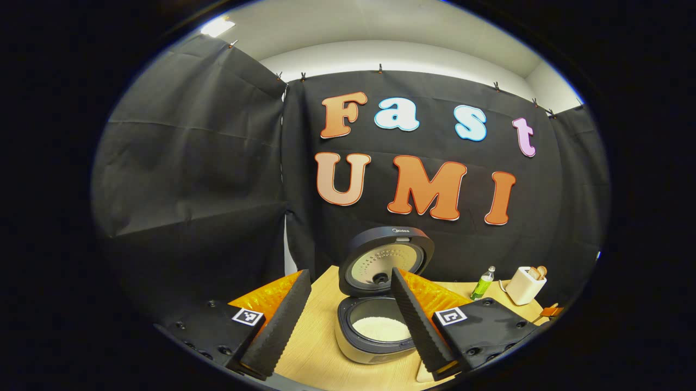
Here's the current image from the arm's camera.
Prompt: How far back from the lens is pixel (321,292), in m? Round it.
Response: approximately 0.64 m

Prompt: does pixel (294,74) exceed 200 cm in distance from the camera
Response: no

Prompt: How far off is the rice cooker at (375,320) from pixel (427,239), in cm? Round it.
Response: approximately 32 cm

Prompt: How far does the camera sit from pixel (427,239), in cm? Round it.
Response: approximately 34 cm

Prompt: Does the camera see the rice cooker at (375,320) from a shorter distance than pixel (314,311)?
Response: yes

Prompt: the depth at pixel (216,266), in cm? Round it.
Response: approximately 55 cm

